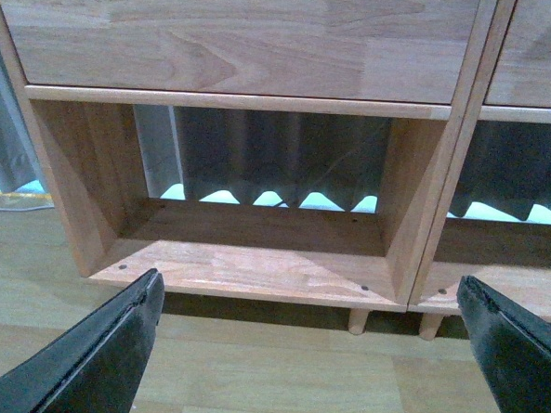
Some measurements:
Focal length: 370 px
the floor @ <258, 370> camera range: 0.66 meters
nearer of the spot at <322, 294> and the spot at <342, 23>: the spot at <342, 23>
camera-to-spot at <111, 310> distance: 0.08 meters
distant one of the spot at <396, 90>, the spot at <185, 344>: the spot at <185, 344>
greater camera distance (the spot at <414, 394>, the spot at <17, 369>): the spot at <414, 394>
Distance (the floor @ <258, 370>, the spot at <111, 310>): 0.64 meters
